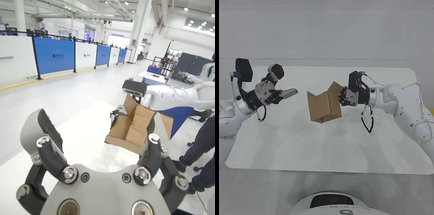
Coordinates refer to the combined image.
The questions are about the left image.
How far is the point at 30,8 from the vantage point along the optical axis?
15.647ft

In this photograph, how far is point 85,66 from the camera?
13.076ft

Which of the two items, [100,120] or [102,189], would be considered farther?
[100,120]

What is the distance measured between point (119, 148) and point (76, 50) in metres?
3.765

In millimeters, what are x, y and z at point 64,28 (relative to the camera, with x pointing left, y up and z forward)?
(2559, 4726, 5575)

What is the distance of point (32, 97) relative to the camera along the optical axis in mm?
1887

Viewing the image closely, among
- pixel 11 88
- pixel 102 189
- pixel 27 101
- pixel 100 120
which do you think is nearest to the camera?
pixel 102 189

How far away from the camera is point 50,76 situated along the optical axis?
9.535 ft

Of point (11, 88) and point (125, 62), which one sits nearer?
point (11, 88)

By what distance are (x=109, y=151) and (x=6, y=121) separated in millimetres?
1673

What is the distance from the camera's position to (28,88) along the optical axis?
213.8 centimetres

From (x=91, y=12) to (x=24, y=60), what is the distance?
5441 mm

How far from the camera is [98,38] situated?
6254mm

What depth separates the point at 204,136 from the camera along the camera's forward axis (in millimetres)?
820

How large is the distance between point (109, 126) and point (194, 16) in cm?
802.8

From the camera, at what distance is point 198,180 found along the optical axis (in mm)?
814

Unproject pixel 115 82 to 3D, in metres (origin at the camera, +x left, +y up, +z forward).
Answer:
(-0.294, 0.851, 3.420)
